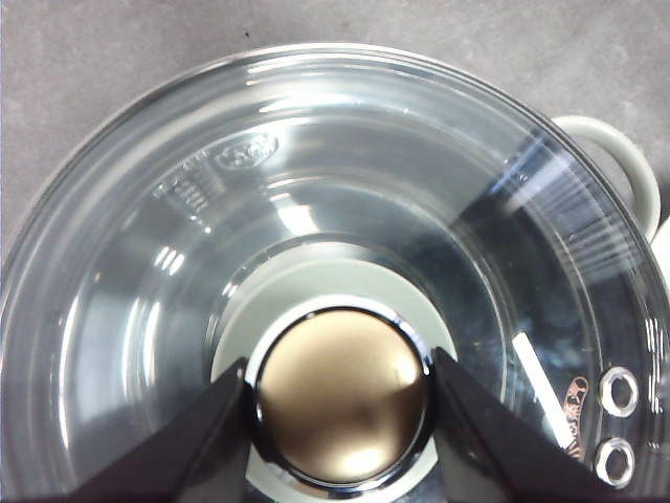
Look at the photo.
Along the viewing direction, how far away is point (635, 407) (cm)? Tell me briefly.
Point (635, 407) is at a depth of 16.9 cm.
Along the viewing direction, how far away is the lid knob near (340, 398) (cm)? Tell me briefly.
The lid knob near (340, 398) is at a depth of 10.8 cm.
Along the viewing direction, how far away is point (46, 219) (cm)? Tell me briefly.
Point (46, 219) is at a depth of 16.0 cm.
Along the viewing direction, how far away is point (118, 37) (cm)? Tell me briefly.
Point (118, 37) is at a depth of 32.6 cm.
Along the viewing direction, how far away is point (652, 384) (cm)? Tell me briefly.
Point (652, 384) is at a depth of 17.0 cm.
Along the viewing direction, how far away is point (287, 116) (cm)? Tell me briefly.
Point (287, 116) is at a depth of 18.4 cm.
